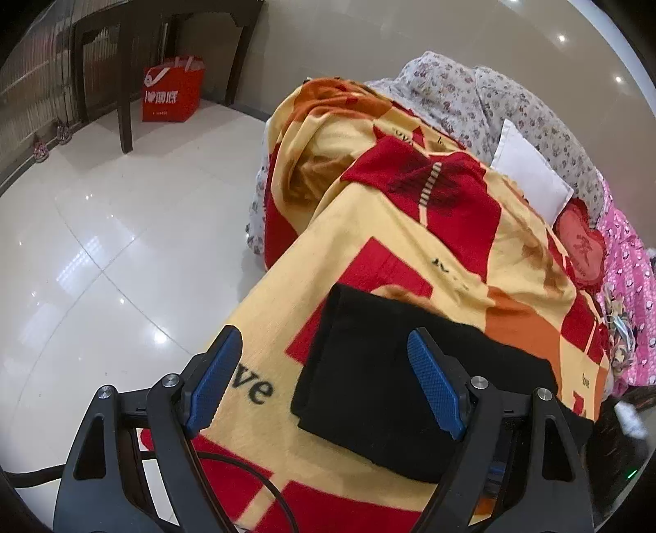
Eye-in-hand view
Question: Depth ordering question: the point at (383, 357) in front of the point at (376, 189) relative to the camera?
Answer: yep

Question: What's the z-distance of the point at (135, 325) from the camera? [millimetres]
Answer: around 560 mm

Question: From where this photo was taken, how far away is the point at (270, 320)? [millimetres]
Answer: around 178 mm

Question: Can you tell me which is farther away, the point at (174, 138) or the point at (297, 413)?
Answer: the point at (174, 138)

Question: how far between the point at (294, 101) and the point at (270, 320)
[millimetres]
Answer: around 404 mm

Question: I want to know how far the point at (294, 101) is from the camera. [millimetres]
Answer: around 388 mm

